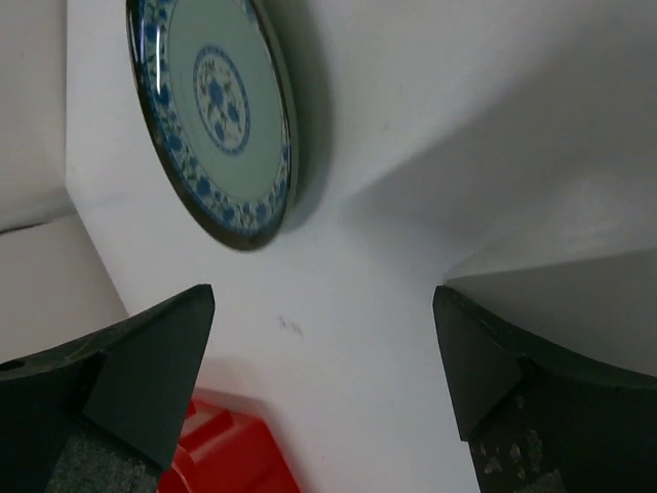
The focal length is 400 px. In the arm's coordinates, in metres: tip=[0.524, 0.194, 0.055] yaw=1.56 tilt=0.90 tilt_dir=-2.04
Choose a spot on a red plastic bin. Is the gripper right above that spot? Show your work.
Red plastic bin: at (227, 451)
Spot straight below the gripper: (381, 264)
Gap right in the image ≈ -0.120 m
Gap up in the image ≈ -0.224 m
Image right, in the arm's axes = (cos(yaw), sin(yaw)) = (cos(1.56), sin(1.56)) = (0.011, 1.000)
Image up, in the arm's axes = (-sin(yaw), cos(yaw)) = (-1.000, 0.011)
Move = gap right * image right + gap up * image up = -0.120 * (0.011, 1.000) + (-0.224) * (-1.000, 0.011) = (0.223, -0.122) m
New position = tip + move = (0.524, 0.194) + (0.223, -0.122) = (0.747, 0.072) m
Length of the move = sqrt(0.223^2 + (-0.122)^2) = 0.254 m
Lined up (within 0.02 m)? 0.254 >= 0.02, so no
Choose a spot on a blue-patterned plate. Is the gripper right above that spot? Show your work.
Blue-patterned plate: at (206, 77)
Spot straight below the gripper: (381, 264)
Gap right in the image ≈ -0.118 m
Gap up in the image ≈ 0.063 m
Image right, in the arm's axes = (cos(yaw), sin(yaw)) = (cos(1.56), sin(1.56)) = (0.011, 1.000)
Image up, in the arm's axes = (-sin(yaw), cos(yaw)) = (-1.000, 0.011)
Move = gap right * image right + gap up * image up = -0.118 * (0.011, 1.000) + 0.063 * (-1.000, 0.011) = (-0.064, -0.117) m
New position = tip + move = (0.524, 0.194) + (-0.064, -0.117) = (0.460, 0.077) m
Length of the move = sqrt((-0.064)^2 + (-0.117)^2) = 0.133 m
Lined up (within 0.02 m)? 0.133 >= 0.02, so no
